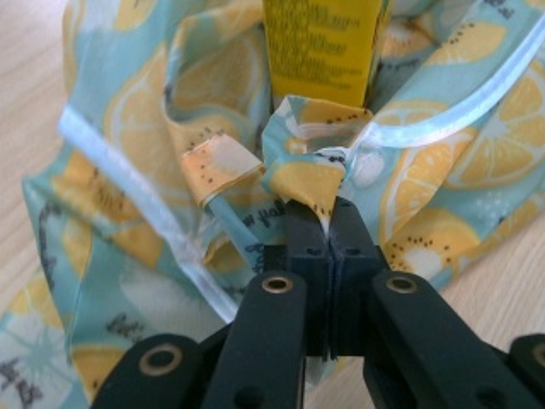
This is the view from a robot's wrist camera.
How far are pixel (418, 190) and pixel (421, 331) from each other in metres? Just the number.
Answer:
0.073
Distance of pixel (421, 331) from the lens in metres? Just the number.
Answer:
0.058
Does the camera see pixel (31, 50) at a greater distance than pixel (246, 58)? True or false?
Answer:
True.
From the camera, how far is pixel (370, 51) in metres? Just the number.
Answer:
0.123
Pixel (474, 193) closer than pixel (418, 190)? True or false?
Answer:
False.
How distant is pixel (31, 50) from pixel (246, 58) in metres? Just the number.
Answer:
0.166
If I'm looking through this camera, how far away is pixel (518, 40) in metres? Just the number.
Answer:
0.133
